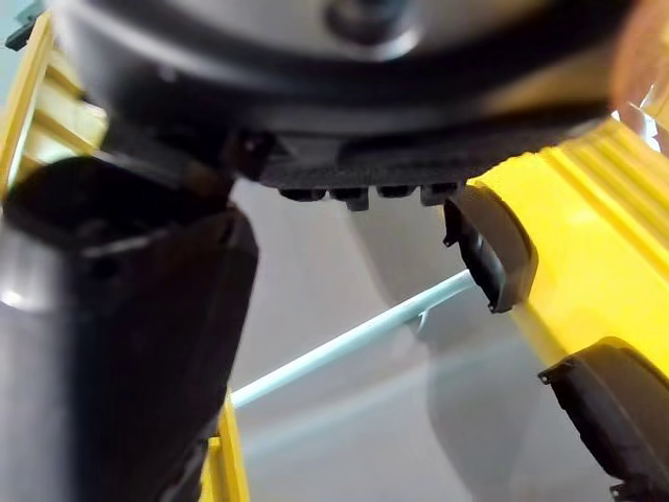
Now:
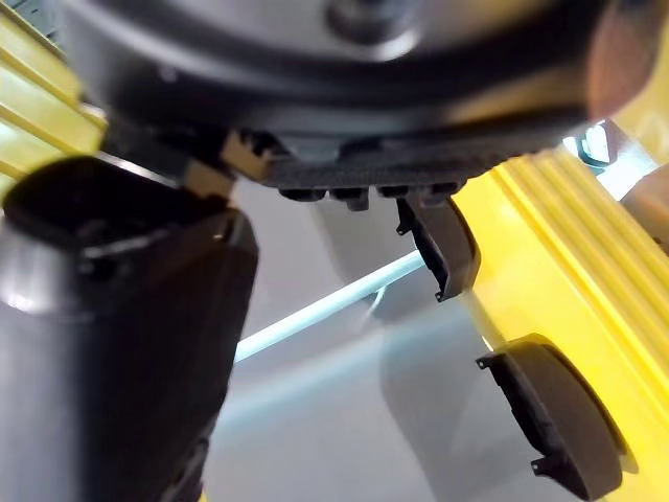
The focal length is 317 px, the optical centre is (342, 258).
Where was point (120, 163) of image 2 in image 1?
on the gripper
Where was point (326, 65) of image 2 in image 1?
on the gripper
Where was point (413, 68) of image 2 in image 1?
on the gripper
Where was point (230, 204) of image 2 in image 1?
on the gripper
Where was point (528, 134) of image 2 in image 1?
on the gripper
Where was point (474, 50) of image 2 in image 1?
on the gripper
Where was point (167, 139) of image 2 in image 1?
on the gripper
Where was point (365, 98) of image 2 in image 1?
on the gripper
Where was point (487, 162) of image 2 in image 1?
on the gripper
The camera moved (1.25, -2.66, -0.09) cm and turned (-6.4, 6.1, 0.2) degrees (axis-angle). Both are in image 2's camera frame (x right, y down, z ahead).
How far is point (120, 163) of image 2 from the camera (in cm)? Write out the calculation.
In image 1: it moves with the camera, so can't triangulate
Depth by eye ≈ 4.7 cm
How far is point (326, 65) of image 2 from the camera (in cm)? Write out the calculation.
In image 1: it moves with the camera, so can't triangulate
Depth by eye ≈ 4.2 cm
